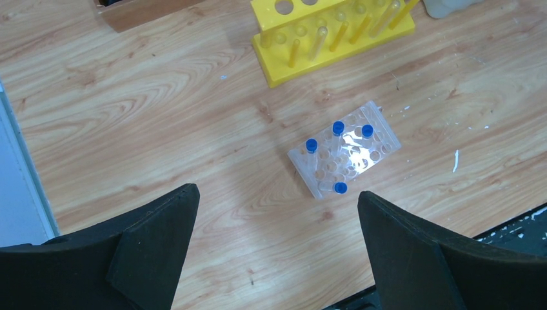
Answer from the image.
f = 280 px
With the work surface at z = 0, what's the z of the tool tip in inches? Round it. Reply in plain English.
I'd estimate 10 in.

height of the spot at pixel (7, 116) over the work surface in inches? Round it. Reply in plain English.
It's 0 in up.

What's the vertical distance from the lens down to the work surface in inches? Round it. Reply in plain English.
The camera is at 16 in.

